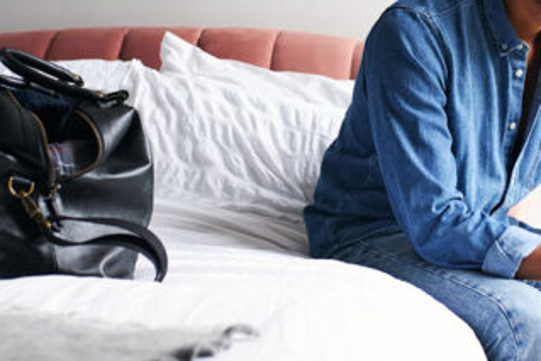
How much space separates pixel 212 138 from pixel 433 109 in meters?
0.67

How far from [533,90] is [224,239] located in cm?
61

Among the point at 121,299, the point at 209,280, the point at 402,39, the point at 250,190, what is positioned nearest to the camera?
the point at 121,299

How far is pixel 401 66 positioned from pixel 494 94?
0.63 ft

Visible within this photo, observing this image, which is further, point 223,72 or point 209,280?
point 223,72

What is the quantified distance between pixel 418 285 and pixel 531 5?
52 cm

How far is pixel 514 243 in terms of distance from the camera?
4.88ft

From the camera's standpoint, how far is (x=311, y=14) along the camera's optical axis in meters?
2.59

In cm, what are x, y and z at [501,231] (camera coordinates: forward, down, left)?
(150, 8, -35)

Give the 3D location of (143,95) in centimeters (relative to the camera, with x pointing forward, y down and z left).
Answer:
(220, -19, 28)

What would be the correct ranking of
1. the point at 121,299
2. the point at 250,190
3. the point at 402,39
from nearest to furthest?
the point at 121,299
the point at 402,39
the point at 250,190

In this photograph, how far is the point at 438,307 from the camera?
139 cm

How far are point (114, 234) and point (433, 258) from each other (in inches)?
19.4

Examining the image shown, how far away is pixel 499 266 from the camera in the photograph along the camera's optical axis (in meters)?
1.50

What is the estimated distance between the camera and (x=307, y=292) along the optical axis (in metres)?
1.21

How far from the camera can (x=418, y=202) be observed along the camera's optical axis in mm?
1509

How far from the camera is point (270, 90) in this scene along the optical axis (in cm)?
221

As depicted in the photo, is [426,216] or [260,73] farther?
[260,73]

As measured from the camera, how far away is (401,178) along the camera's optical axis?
1526 millimetres

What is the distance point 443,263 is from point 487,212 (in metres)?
0.23

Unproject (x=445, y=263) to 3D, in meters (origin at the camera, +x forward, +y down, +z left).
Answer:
(1.53, 0.13, -0.27)

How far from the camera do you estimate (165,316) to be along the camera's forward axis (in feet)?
3.46

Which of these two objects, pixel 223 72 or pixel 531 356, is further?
pixel 223 72
